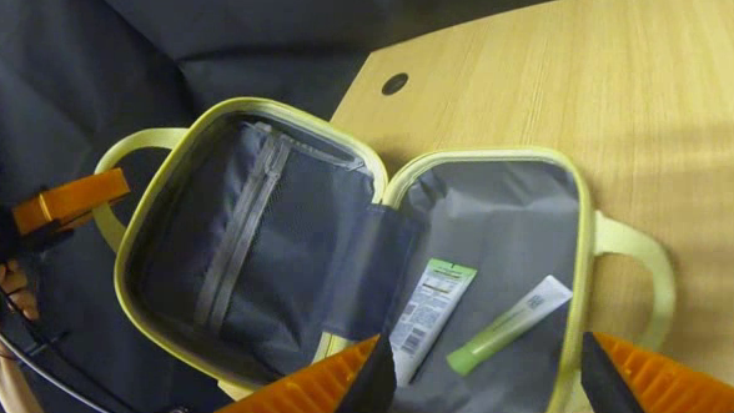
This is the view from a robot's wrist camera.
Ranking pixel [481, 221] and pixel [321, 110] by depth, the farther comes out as pixel [321, 110].
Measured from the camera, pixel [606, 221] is 10.5 inches away.
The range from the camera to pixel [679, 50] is 12.7 inches.
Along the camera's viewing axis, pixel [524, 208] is 14.1 inches out.
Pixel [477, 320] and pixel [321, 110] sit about 27.7 inches from each other.
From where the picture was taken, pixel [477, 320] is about 13.2 inches away.
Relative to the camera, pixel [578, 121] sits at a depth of 15.1 inches.
